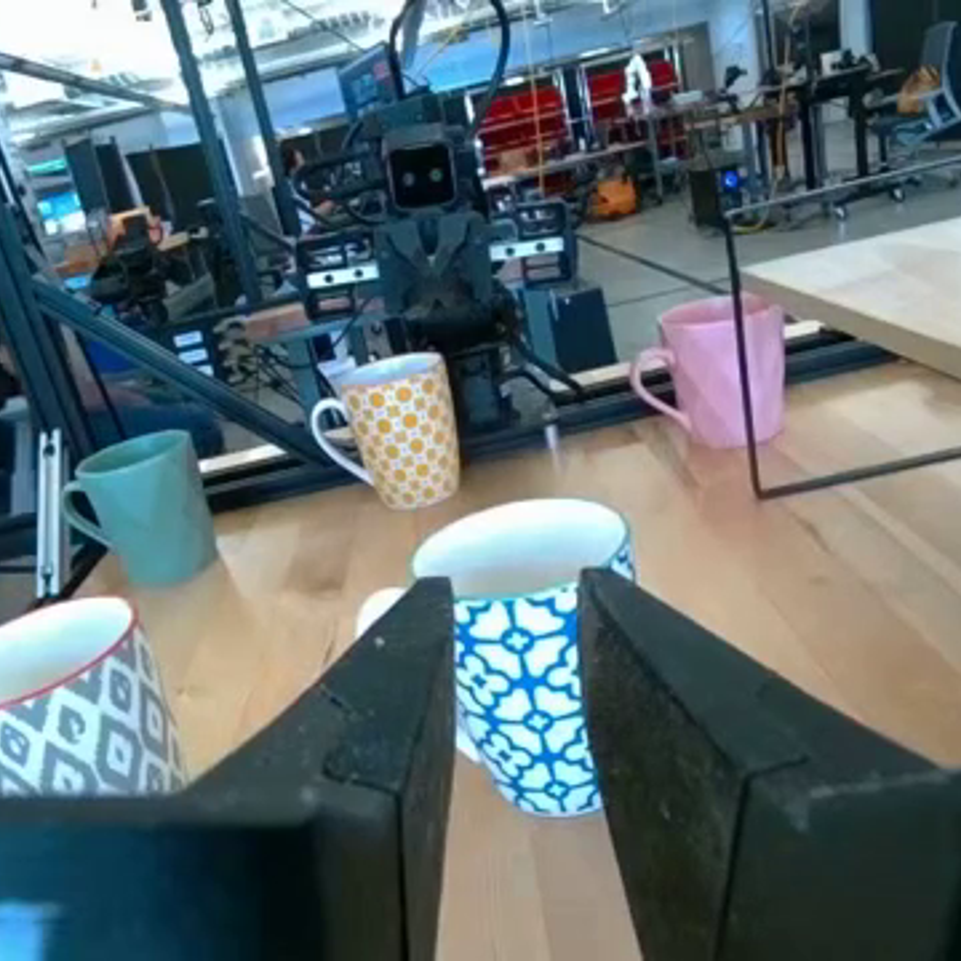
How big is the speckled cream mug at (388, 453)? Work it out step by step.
Actual span ≈ 11.8 cm
Edges: (372, 363), (398, 508)
Span in the image = √((398 - 372)² + (508 - 363)²) = 147 px
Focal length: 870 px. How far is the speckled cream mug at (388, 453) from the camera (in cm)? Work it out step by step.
Distance = focal length × actual span / span in the image = 870 × 11.8 / 147 = 69.8 cm
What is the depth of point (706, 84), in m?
4.762
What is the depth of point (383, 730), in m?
0.068
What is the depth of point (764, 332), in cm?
59.7
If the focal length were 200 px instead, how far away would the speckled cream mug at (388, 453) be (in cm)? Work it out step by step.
Distance = focal length × actual span / span in the image = 200 × 11.8 / 147 = 16.1 cm
